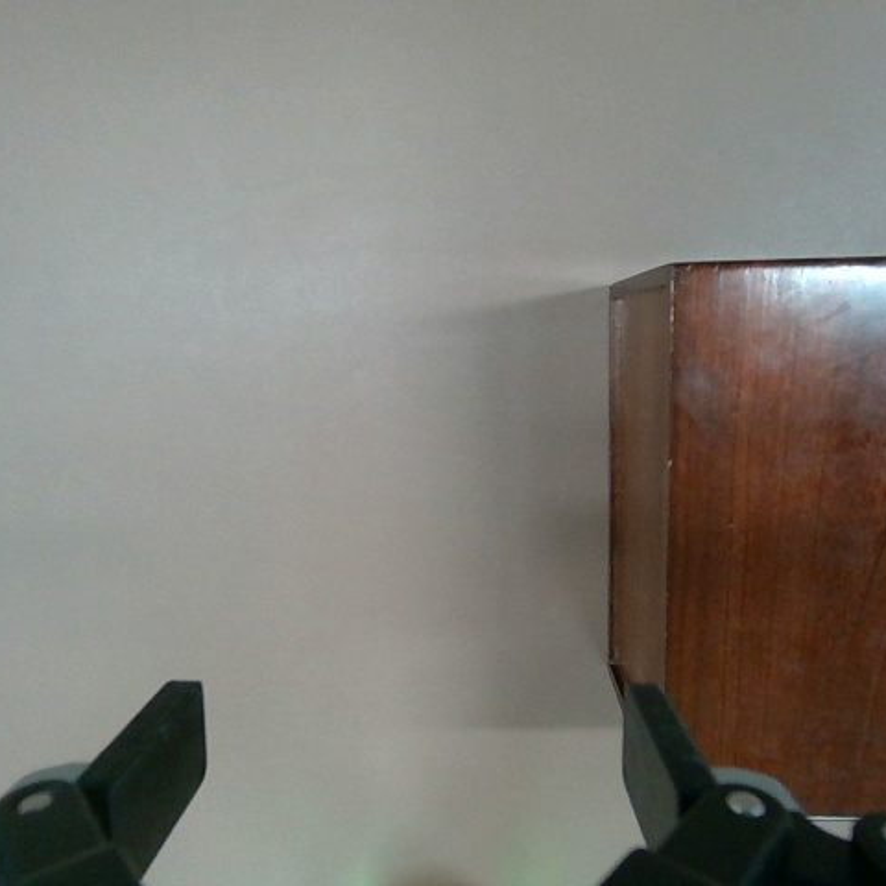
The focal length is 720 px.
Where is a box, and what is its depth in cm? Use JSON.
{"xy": [842, 536], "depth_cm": 41.7}
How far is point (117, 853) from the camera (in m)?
0.100
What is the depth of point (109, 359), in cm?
63.6
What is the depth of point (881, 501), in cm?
41.2
